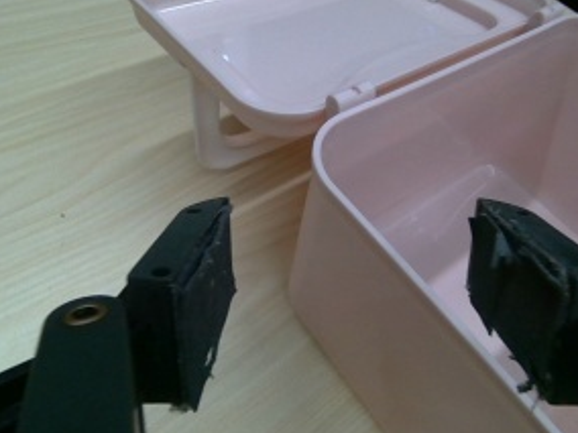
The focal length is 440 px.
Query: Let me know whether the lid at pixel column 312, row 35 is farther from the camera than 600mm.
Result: no
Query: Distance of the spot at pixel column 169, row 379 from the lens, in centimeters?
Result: 7.5
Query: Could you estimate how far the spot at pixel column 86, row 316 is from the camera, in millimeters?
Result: 70
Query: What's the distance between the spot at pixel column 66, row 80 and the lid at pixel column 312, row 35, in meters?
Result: 0.198
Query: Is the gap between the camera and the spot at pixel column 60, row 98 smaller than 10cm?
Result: no
